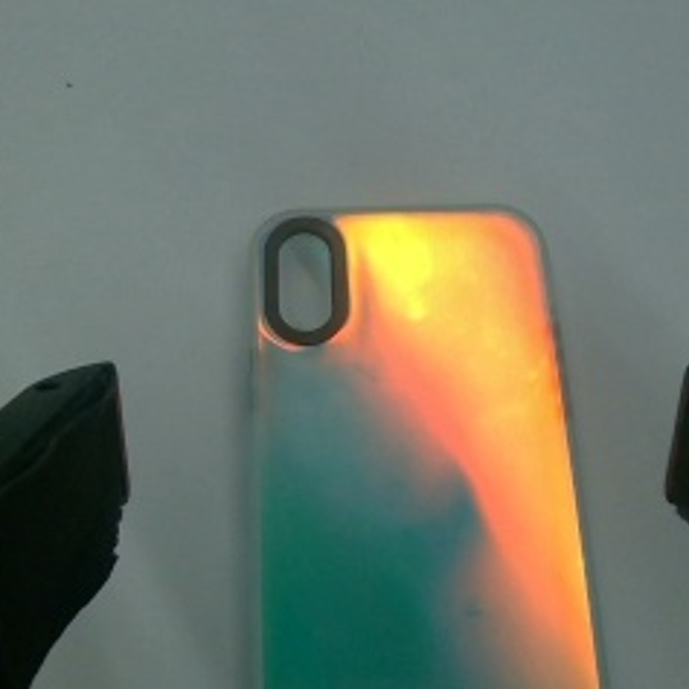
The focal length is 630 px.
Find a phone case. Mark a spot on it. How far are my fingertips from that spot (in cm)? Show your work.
Where the fingertips would meet: pixel (388, 397), depth ≈ 11.2 cm
Phone case: pixel (422, 585), depth ≈ 14.7 cm
Ahead = object depth - fingertip depth = 14.7 - 11.2 = 3.5 cm
Right of the fingertips ≈ 1.1 cm
Down from the fingertips ≈ 4.7 cm
Distance = √(ahead² + right² + down²) = √(3.5² + 1.1² + 4.7²) = 6.0 cm
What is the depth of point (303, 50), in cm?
18.9
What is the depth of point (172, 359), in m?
0.159
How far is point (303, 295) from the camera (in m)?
0.167
